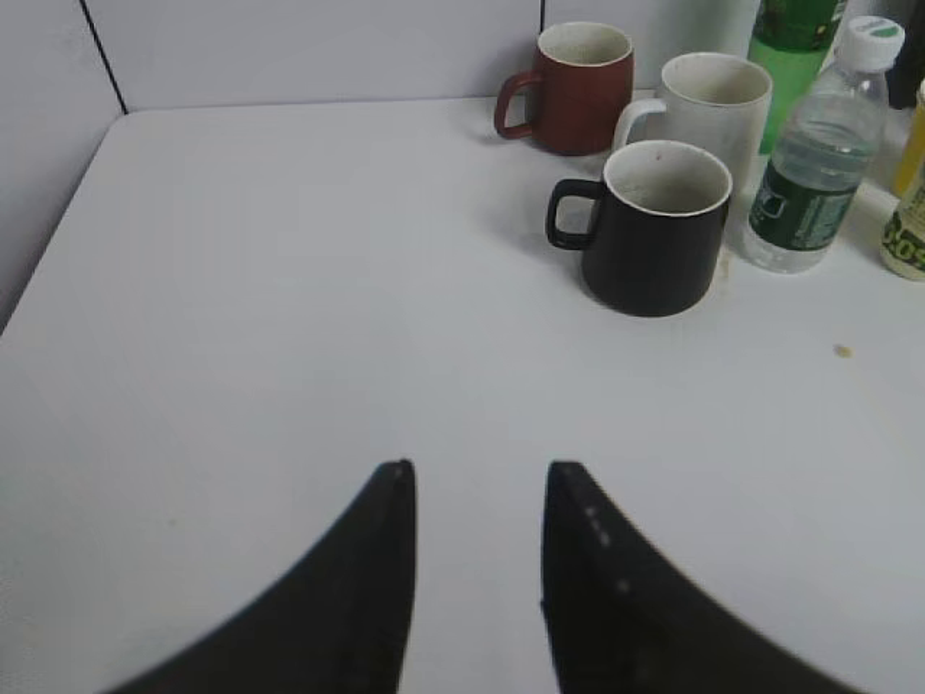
1. What's the lateral misalignment of the white-capped bottle seen at (824, 152) relative to the jaws?
A) 22.1 centimeters to the left
B) 22.1 centimeters to the right
B) 22.1 centimeters to the right
2. If we only count the gripper's forward direction, how far is the white-capped bottle seen at (824, 152) from the fingertips?
A) 61.1 centimeters
B) 35.5 centimeters
B) 35.5 centimeters
